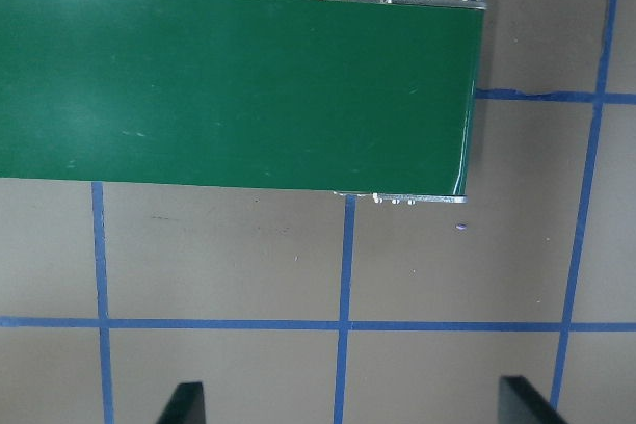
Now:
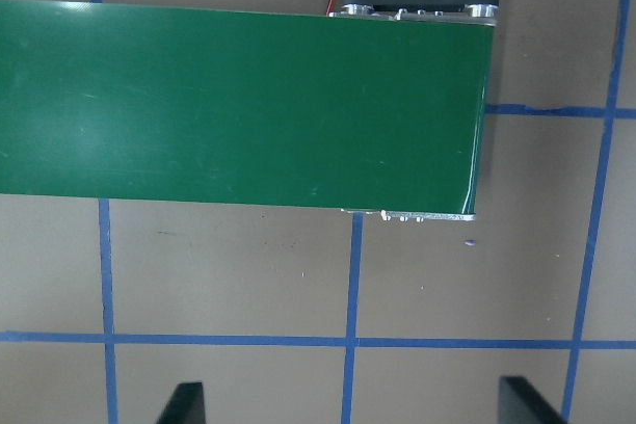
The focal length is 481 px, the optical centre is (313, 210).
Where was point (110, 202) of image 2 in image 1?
[104, 186]
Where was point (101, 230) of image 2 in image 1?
[95, 215]
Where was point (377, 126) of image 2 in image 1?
[369, 109]
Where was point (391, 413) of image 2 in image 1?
[384, 395]
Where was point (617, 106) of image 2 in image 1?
[606, 91]
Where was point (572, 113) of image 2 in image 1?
[561, 98]
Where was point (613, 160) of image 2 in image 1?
[602, 144]
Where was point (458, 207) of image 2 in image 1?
[449, 189]
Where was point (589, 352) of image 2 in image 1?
[578, 335]
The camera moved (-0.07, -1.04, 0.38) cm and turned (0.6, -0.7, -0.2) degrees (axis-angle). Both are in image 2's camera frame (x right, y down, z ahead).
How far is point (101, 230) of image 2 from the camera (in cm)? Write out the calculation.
Match in image 1: (95, 215)
Lens distortion: small
Corrected for the turn = (95, 215) rotated by (-0.6, 0.7, 0.2) degrees = (102, 219)
Disparity in y = 219 − 230 = -11 px
Pixels from centre = 219 − 210 = 9 px
Depth = (focal length × move down − pixels from centre × move ahead) / disparity = (481 × (-1.04) − 9 × 0.38) / (-11) = (-500.24 − 3.42) / (-11) = -503.66 / (-11) = 45.8 cm
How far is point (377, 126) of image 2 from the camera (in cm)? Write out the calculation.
Match in image 1: (369, 109)
Lens distortion: small
Corrected for the turn = (369, 109) rotated by (-0.6, 0.7, 0.2) degrees = (375, 114)
Disparity in y = 114 − 126 = -12 px
Pixels from centre = 114 − 210 = -96 px
Depth = (focal length × move down − pixels from centre × move ahead) / disparity = (481 × (-1.04) − (-96) × 0.38) / (-12) = (-500.24 − (-36.48)) / (-12) = -463.76 / (-12) = 38.6 cm
